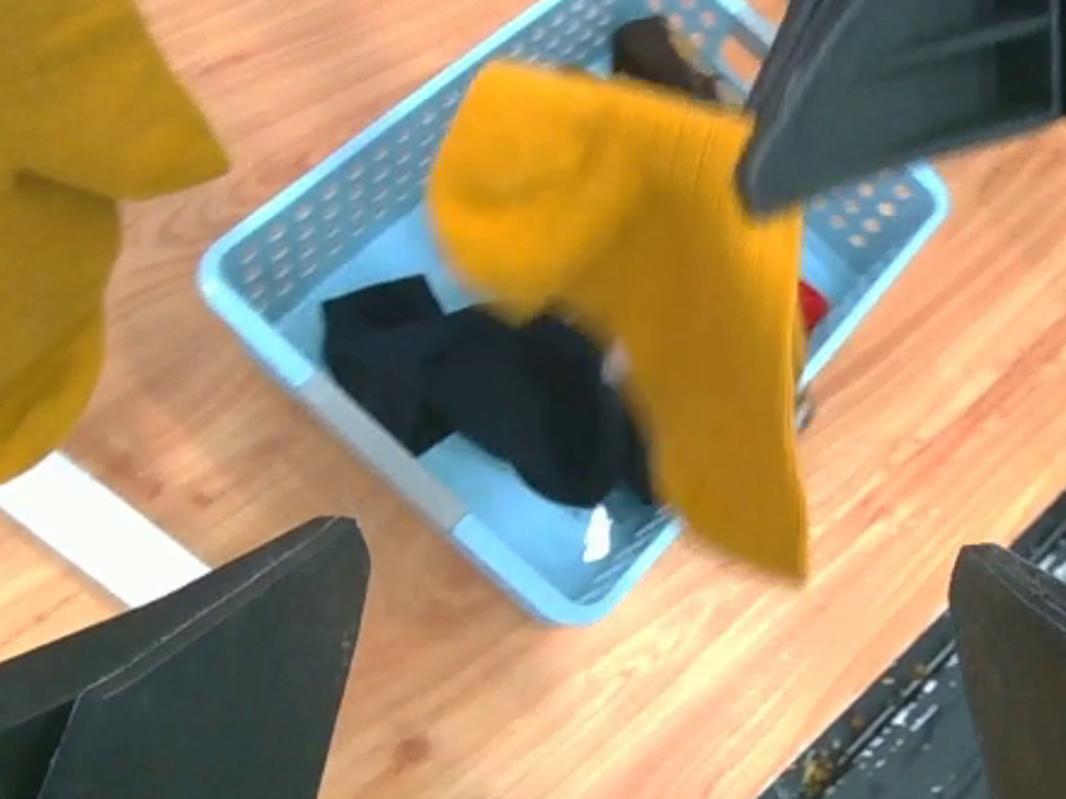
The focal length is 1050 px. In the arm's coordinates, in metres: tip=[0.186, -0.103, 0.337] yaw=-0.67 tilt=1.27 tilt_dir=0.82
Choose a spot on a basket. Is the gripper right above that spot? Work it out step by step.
Basket: at (335, 238)
Spot straight below the gripper: (449, 743)
Error right in the image ≈ -0.074 m
Error up in the image ≈ 0.212 m
Image right, in the arm's axes = (cos(yaw), sin(yaw)) = (cos(-0.67), sin(-0.67)) = (0.784, -0.621)
Image up, in the arm's axes = (-sin(yaw), cos(yaw)) = (0.621, 0.784)
Move = error right × image right + error up × image up = -0.074 × (0.784, -0.621) + 0.212 × (0.621, 0.784) = (0.074, 0.212) m
New position = tip + move = (0.186, -0.103) + (0.074, 0.212) = (0.260, 0.109) m
Distance to move = √(0.074² + 0.212²) = 0.225 m
Lined up (within 0.02 m)? 0.225 ≥ 0.02, so no
